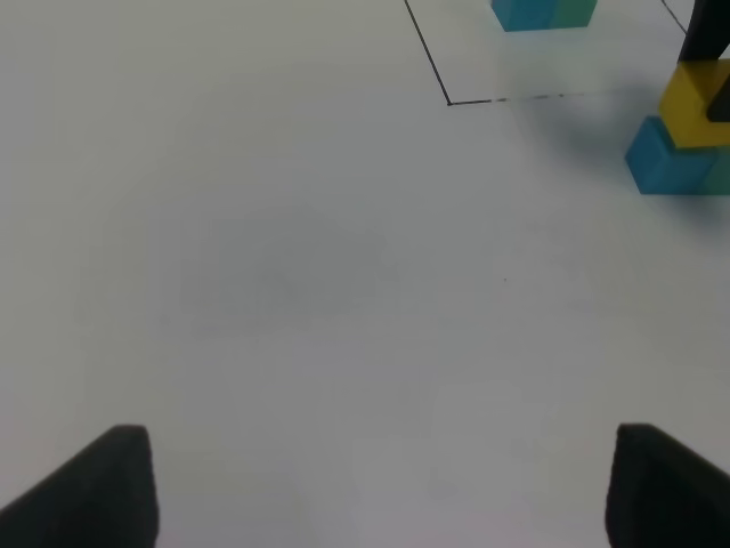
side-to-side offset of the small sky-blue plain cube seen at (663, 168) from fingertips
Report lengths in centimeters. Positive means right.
20.2
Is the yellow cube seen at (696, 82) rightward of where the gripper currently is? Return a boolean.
true
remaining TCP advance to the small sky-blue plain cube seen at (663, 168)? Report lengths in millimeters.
374
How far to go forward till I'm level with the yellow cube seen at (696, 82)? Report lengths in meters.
0.353
